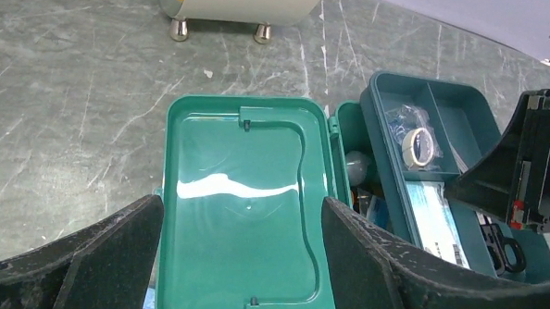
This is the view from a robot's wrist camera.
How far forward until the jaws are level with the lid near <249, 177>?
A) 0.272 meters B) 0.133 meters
B) 0.133 meters
